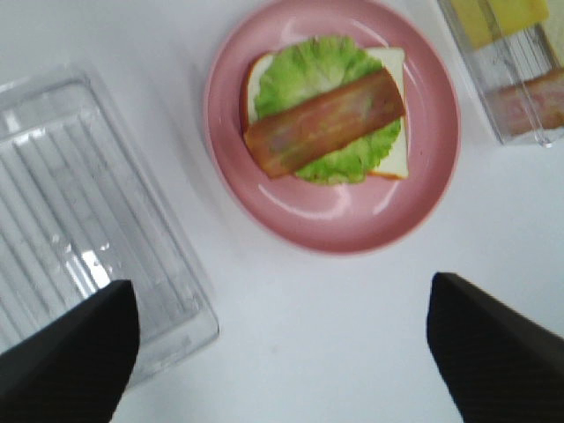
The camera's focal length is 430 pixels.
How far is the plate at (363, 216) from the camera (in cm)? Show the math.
Actual size: about 20.4 cm
Opposite edges: (204, 126), (458, 126)
Size in the image = 458 - 204 = 254 px
Distance = focal length * actual size / size in the image = 430 * 20.4 / 254 = 34.5 cm
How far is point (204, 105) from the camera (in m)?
0.302
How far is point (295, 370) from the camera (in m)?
0.342
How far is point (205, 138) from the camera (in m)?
0.328
